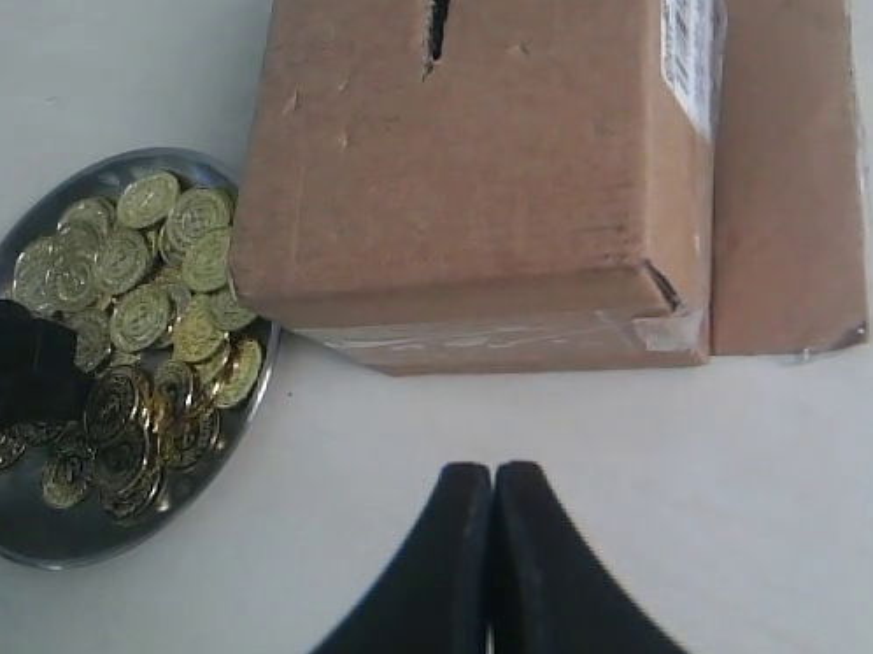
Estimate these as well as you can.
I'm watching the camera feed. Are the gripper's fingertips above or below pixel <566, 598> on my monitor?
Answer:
Above.
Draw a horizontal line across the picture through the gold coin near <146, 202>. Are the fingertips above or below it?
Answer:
Below.
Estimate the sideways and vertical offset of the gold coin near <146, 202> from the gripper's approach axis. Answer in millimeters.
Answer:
left: 168 and down: 41
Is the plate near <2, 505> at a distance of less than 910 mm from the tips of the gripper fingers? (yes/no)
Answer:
Yes.
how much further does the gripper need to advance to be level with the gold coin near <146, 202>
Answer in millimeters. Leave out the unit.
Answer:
325
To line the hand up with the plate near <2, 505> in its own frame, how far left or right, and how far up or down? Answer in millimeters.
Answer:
left: 226 and down: 169
